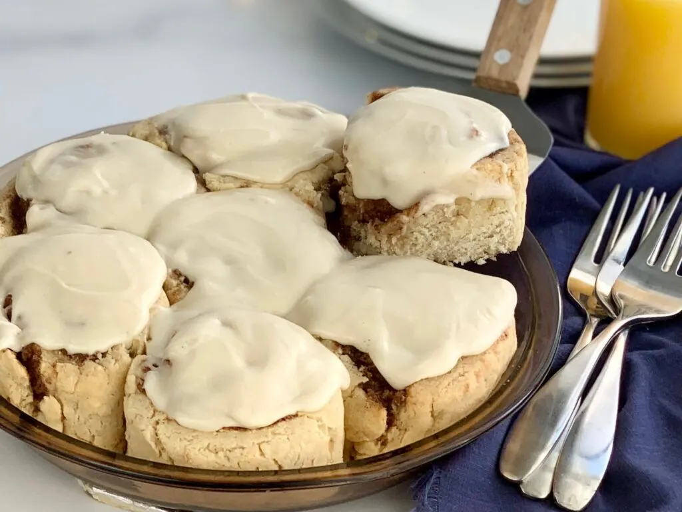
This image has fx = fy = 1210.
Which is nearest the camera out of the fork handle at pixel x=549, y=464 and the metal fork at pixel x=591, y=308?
fork handle
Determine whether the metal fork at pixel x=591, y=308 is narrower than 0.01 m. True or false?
False
